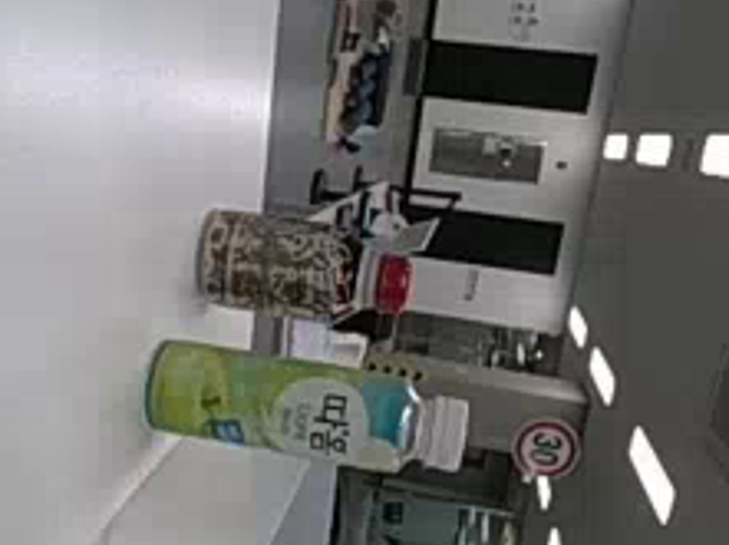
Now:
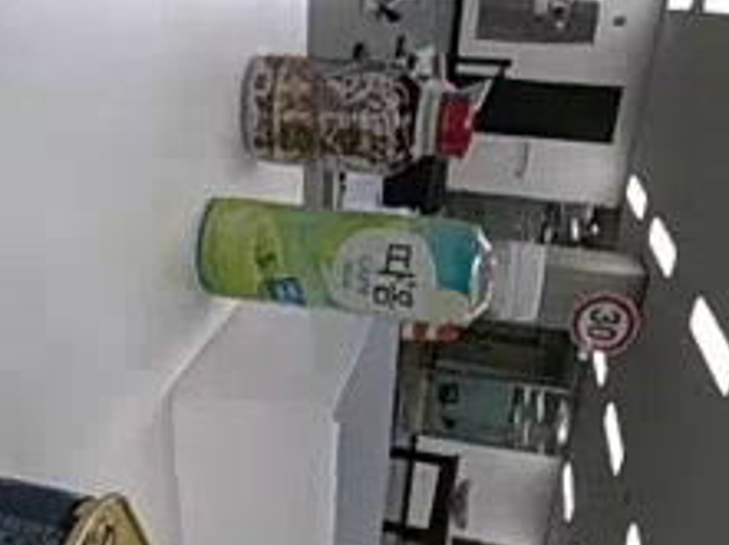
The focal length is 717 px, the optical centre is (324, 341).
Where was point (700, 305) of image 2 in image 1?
[638, 435]
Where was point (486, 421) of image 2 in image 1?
[430, 542]
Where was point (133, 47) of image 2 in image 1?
[102, 211]
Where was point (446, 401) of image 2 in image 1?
[391, 520]
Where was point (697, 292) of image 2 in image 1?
[635, 422]
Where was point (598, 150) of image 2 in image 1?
[542, 280]
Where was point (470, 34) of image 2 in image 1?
[423, 167]
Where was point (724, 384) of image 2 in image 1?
[662, 515]
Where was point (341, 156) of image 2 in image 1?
[287, 306]
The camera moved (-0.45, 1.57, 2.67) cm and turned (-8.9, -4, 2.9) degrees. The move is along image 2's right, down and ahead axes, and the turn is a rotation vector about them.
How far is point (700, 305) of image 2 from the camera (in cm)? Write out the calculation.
Same point in image 1: (638, 435)
Lens distortion: small
Corrected for the turn = (638, 435) rotated by (8.9, 4, -2.9) degrees = (699, 307)
Parallax in y = 307 - 305 = 2 px, too small to triangulate
Estimated depth ≈ 593.5 cm
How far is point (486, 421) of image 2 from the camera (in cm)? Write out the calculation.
Same point in image 1: (430, 542)
Lens distortion: small
Corrected for the turn = (430, 542) rotated by (8.9, 4, -2.9) degrees = (485, 421)
Parallax in x = 485 - 486 = -1 px, too small to triangulate
Estimated depth ≈ 1088.3 cm
